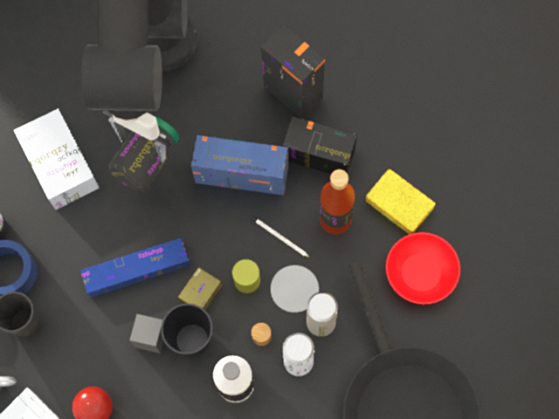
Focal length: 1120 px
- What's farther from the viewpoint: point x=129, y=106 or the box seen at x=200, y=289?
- the box seen at x=200, y=289
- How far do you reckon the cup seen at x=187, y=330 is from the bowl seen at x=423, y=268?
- 1.5ft
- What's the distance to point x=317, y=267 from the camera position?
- 6.8ft
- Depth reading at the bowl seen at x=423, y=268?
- 6.8ft
